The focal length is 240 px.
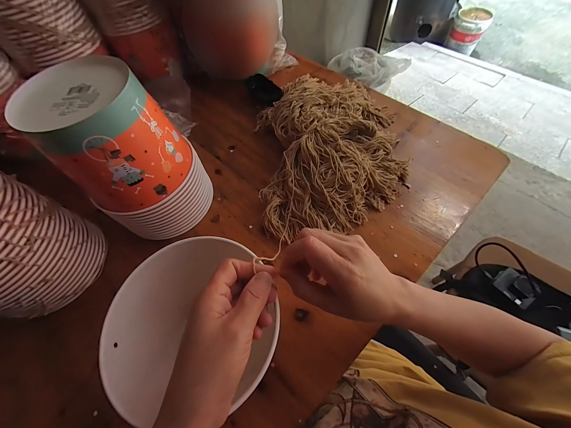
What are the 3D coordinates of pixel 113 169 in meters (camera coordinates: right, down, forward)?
(-0.200, -0.052, 0.279)

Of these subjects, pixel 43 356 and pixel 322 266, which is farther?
pixel 43 356

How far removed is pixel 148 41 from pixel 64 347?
609mm

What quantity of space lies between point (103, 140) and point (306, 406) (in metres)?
0.383

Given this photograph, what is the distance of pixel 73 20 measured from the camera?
1.449 ft

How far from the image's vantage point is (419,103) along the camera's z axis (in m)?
1.667

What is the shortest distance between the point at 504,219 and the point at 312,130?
115.7 centimetres

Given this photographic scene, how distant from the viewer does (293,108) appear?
0.438 metres

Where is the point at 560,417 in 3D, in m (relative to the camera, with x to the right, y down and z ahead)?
(0.216, 0.160, 0.189)

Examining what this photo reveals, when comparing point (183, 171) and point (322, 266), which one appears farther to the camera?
point (183, 171)

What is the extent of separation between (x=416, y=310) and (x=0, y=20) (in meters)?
0.718

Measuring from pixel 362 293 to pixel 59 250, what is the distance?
0.400 m

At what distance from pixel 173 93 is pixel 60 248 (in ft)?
1.283

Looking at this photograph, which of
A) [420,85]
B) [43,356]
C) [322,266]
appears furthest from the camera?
[420,85]

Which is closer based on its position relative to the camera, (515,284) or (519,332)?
(519,332)

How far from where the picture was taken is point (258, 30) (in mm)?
553

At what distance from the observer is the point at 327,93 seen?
0.477 m

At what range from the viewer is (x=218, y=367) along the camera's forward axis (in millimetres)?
159

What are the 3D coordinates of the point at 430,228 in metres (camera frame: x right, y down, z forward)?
(0.233, 0.024, 0.387)

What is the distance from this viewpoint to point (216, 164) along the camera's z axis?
485 millimetres

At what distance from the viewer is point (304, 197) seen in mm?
391

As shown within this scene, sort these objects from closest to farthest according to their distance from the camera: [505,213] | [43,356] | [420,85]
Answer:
1. [43,356]
2. [505,213]
3. [420,85]

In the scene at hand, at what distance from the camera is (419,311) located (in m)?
0.235
